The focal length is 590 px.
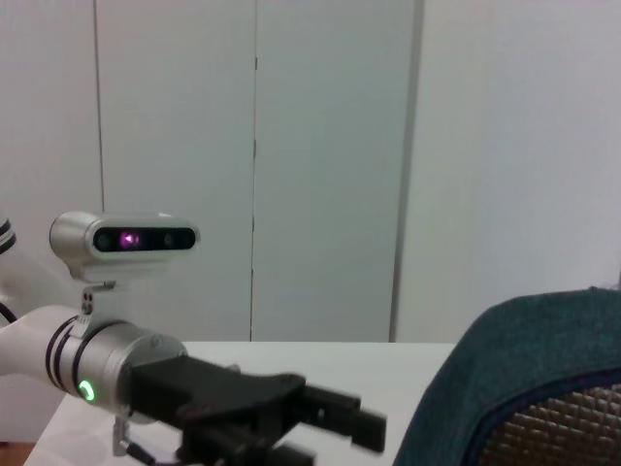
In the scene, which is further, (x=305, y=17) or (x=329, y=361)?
(x=305, y=17)

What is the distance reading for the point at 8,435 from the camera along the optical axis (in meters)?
1.927

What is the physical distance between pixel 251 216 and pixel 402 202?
36.3cm

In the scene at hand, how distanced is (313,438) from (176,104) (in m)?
0.954

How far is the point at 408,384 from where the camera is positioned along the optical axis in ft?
2.283

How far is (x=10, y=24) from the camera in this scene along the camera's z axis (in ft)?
4.232

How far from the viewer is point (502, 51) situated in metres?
0.890

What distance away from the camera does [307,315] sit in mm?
1505

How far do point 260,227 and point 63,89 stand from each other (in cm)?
53.9

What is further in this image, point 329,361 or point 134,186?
point 134,186

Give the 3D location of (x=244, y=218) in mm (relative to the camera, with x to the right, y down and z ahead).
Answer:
(-177, -40, 1416)

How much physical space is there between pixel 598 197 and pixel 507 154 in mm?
226

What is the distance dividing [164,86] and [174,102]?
0.038 meters

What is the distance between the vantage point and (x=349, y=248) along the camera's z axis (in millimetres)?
1451

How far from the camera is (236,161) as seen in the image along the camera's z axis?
1374 millimetres

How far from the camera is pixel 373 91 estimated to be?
1.316 m

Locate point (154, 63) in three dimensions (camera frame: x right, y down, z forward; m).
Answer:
(-0.357, -0.377, 1.300)

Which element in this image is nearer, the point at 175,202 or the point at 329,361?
the point at 329,361

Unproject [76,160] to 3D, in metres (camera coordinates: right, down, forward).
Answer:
(-0.563, -0.175, 1.385)

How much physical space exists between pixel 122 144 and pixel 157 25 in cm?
27.8

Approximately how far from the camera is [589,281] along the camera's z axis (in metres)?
0.694
